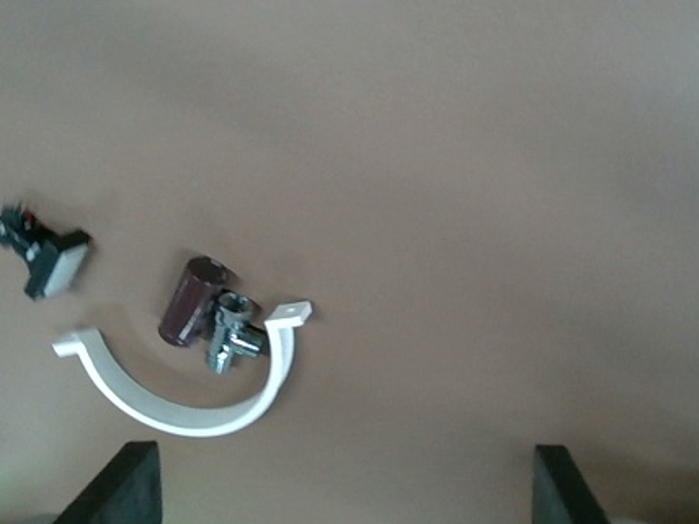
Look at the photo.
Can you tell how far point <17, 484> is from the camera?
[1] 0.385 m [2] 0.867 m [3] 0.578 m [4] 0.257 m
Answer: 3
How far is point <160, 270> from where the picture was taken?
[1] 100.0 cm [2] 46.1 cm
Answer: 2
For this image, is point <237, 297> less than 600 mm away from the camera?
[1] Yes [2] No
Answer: 1
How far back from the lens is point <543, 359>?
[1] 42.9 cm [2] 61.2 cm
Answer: 1
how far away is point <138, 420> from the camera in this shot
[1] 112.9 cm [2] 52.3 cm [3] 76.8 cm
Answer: 2
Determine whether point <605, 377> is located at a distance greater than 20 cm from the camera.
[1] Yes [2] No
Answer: 1
